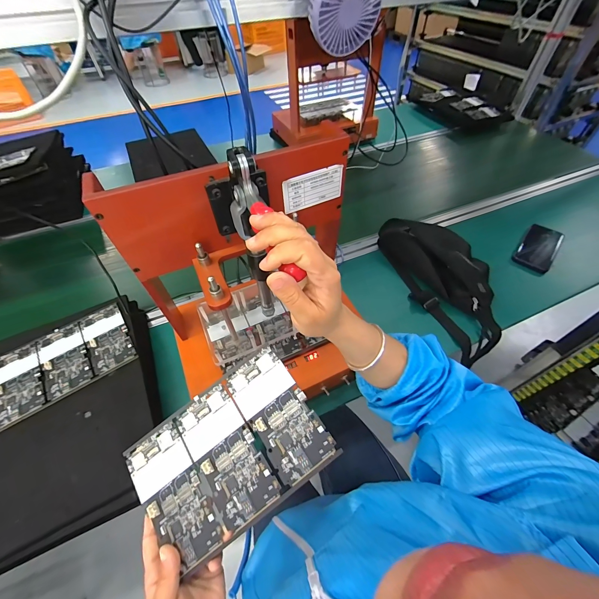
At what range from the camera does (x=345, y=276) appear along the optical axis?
689mm

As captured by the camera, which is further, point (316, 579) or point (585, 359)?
point (585, 359)

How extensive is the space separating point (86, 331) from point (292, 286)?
1.590 feet

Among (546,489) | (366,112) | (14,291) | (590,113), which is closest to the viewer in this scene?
(546,489)

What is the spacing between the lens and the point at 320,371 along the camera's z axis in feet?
1.567

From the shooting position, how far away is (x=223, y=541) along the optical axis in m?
0.276

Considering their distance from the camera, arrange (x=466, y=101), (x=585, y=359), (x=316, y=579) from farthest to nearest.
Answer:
1. (x=466, y=101)
2. (x=585, y=359)
3. (x=316, y=579)

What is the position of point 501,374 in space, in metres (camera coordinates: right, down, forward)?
(0.975, 0.361, 1.362)

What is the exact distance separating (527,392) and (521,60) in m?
1.681

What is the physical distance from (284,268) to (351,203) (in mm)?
764

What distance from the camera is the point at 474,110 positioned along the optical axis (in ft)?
3.658

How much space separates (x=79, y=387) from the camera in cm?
45.5

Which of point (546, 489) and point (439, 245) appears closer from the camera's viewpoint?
point (546, 489)

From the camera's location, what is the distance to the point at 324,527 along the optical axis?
14.86 inches

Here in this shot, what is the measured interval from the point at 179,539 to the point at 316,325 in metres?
0.259

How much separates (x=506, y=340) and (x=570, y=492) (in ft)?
4.578

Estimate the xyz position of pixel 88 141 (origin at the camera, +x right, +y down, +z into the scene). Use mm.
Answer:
(-1519, -1136, 2031)

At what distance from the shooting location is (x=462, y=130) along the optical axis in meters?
1.293

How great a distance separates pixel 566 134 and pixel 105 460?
2574 mm

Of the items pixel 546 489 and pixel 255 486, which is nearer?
pixel 546 489

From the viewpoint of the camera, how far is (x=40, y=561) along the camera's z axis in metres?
0.952

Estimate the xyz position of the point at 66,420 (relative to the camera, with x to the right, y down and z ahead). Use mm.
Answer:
(-350, 181, 424)

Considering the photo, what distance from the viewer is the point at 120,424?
427 mm
